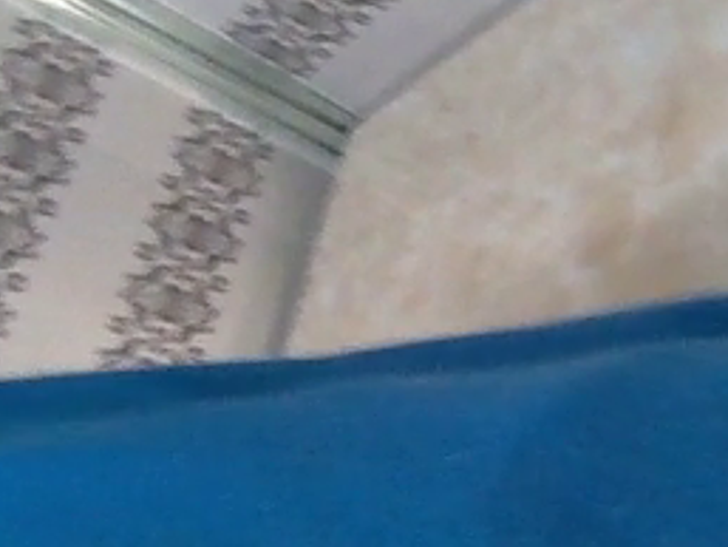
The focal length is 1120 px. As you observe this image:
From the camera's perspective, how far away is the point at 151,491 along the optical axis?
11.7 cm

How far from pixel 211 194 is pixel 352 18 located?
0.176m

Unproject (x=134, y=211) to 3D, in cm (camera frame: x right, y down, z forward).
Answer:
(-16.5, -4.3, 85.8)

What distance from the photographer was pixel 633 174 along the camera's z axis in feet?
1.631

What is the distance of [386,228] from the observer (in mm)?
730

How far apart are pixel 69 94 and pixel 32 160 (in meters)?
0.058

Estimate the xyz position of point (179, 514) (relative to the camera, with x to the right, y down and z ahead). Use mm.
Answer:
(-18, 24, 112)

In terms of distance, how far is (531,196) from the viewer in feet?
1.882

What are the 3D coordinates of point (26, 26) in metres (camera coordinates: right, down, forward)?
(-0.236, -0.173, 0.852)

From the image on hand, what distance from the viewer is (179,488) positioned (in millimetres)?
115

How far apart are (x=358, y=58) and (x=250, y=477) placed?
2.525ft

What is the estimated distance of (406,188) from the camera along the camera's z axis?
2.390ft

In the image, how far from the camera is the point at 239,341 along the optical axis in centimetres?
86.7

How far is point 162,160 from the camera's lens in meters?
0.878

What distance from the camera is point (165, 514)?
0.114 m
